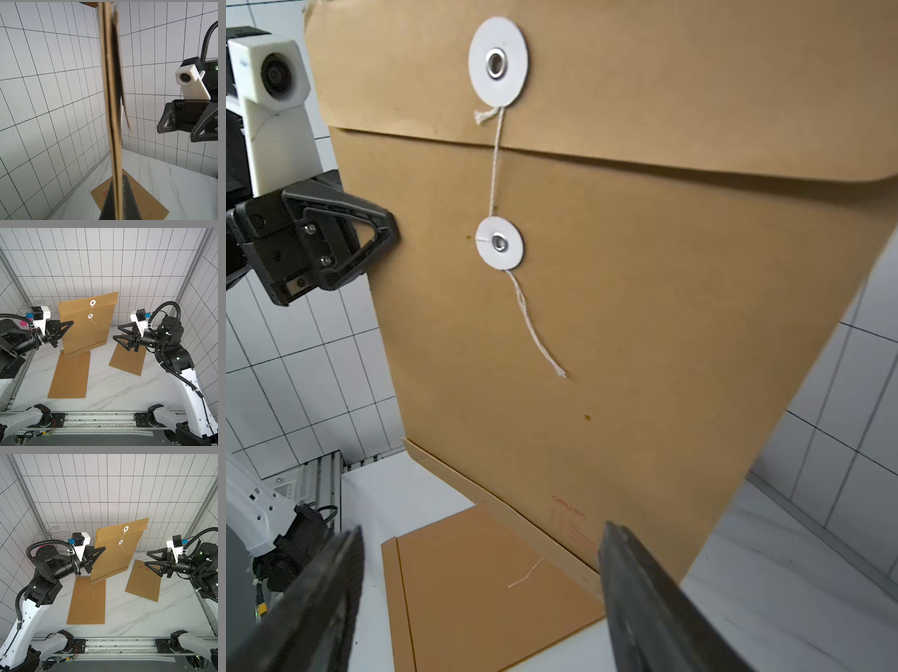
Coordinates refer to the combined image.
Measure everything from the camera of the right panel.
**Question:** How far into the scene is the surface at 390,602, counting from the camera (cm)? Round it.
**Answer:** 52 cm

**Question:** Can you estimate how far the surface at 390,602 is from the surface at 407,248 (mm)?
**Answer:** 555 mm

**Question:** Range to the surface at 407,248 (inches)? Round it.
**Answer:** 8 in

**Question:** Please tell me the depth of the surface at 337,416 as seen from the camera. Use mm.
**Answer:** 743 mm

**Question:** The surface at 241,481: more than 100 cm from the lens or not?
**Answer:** no

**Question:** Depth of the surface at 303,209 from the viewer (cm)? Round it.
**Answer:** 21 cm

